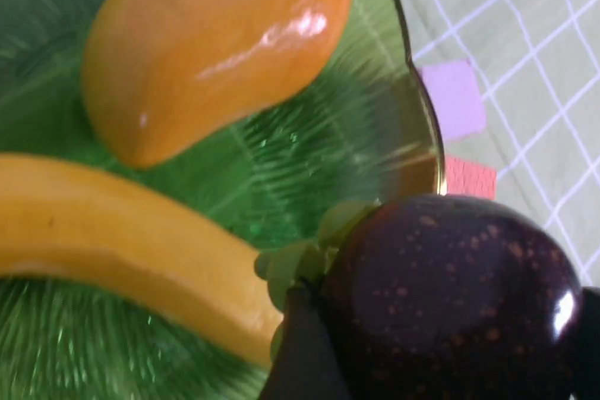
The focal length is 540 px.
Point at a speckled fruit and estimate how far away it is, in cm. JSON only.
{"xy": [452, 289], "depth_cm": 9.3}
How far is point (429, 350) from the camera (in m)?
0.090
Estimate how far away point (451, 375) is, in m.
0.089
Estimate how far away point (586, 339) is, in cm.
10.7
